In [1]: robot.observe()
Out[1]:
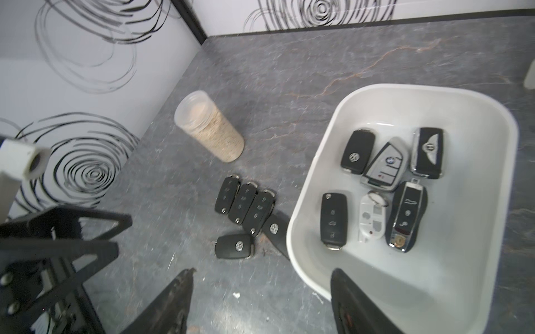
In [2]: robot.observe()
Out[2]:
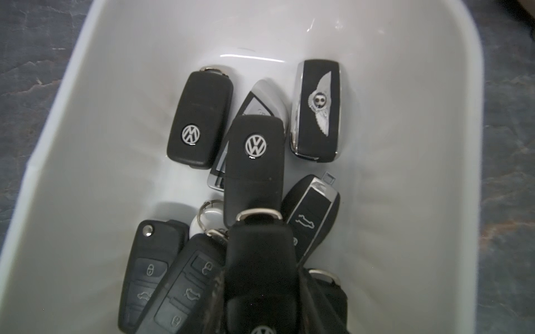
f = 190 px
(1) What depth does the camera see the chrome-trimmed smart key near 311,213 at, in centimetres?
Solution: 10.9
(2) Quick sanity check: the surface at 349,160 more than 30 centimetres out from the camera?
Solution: no
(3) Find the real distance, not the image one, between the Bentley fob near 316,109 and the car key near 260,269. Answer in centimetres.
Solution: 9.1
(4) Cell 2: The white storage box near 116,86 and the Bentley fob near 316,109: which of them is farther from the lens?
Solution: Bentley fob
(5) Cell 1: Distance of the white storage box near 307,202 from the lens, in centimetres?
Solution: 23.4
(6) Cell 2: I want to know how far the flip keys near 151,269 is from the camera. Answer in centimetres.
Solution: 11.2
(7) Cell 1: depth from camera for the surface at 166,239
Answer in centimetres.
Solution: 36.6
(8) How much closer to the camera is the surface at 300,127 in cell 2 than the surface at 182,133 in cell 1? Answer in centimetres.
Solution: 36.2
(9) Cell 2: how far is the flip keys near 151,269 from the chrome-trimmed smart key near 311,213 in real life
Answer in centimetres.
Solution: 10.0
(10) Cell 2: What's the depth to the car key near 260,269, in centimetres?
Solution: 8.0
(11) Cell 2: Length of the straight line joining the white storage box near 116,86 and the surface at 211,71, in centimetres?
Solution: 5.9
